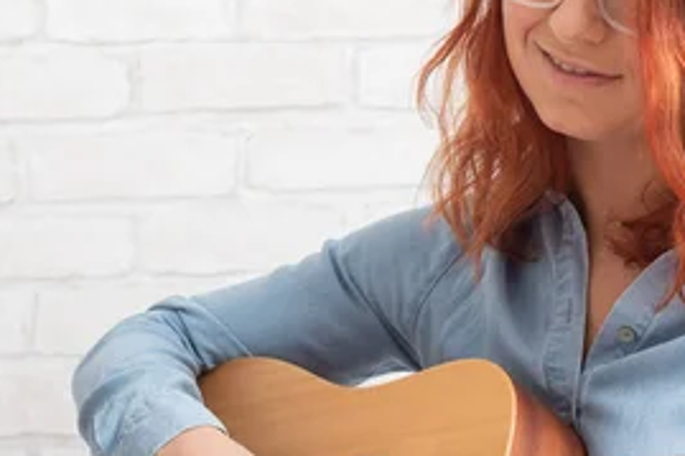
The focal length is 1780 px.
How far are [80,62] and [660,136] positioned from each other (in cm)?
93

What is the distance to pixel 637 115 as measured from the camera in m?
1.51

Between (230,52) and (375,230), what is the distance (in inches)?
16.4

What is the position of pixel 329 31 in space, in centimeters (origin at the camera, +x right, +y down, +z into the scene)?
(-1, -23, 209)

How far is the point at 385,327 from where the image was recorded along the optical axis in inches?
70.8

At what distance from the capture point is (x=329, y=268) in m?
1.81

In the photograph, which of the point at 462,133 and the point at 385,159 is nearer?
the point at 462,133

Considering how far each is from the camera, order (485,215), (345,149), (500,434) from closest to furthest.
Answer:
(500,434) < (485,215) < (345,149)

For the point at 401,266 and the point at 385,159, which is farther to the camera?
the point at 385,159

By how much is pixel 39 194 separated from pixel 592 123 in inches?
33.6

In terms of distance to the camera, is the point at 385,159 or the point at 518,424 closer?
the point at 518,424

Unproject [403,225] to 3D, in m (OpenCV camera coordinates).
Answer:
(0.06, 0.00, 1.78)

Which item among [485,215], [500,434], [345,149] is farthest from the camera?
[345,149]

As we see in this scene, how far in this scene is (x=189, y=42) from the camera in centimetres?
212

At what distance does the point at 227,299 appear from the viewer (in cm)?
184

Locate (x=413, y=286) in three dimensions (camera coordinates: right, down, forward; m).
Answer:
(0.07, 0.06, 1.74)

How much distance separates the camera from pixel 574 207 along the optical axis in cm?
159

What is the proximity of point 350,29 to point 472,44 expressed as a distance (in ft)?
1.34

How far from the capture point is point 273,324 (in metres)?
1.81

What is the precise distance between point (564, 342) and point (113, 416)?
1.47ft

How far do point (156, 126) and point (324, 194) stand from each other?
22 centimetres

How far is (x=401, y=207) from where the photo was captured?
2065 millimetres

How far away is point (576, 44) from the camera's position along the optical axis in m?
1.48
